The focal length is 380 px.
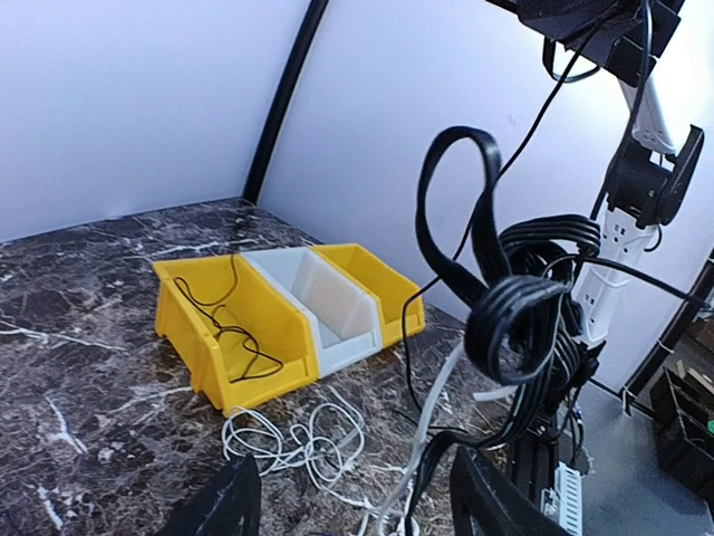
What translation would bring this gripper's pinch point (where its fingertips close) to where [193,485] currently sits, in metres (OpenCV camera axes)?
(-0.129, 0.122, 0.170)

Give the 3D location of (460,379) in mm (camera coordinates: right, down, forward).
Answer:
(170, 165, 545)

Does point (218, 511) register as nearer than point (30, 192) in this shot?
Yes

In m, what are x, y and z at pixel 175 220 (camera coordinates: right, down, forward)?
(-0.315, -0.090, 0.651)

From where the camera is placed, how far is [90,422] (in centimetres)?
26.5

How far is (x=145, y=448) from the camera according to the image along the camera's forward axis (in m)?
0.27

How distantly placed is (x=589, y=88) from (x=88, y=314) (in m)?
0.88

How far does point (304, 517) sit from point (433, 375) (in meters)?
0.31

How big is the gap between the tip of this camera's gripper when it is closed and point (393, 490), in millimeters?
288

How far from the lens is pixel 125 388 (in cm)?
31.4

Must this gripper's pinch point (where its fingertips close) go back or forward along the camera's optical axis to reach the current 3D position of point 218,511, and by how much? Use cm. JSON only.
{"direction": "back", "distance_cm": 2.9}

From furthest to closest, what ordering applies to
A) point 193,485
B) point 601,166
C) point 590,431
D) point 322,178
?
1. point 322,178
2. point 601,166
3. point 590,431
4. point 193,485

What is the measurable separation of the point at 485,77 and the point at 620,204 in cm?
41.7

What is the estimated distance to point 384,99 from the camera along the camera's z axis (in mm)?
760

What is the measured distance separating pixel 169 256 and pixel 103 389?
27.8 centimetres

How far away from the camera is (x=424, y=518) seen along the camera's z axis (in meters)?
0.31

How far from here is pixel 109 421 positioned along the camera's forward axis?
276 millimetres

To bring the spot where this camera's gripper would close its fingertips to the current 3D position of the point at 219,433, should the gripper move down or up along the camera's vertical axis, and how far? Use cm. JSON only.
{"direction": "down", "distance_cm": 9.8}

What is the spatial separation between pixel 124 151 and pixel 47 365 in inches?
16.26

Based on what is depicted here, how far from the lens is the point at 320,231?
0.90 meters

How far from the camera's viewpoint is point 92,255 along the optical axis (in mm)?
462

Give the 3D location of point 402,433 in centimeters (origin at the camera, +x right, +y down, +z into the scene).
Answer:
(6.2, 18.6, 40.6)

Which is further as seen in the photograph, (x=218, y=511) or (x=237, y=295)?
(x=237, y=295)

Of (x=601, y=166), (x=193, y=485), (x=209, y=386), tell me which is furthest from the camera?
(x=601, y=166)

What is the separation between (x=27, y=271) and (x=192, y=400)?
11.46 inches

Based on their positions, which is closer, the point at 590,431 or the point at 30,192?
the point at 30,192

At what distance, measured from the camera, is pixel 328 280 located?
1.723 feet
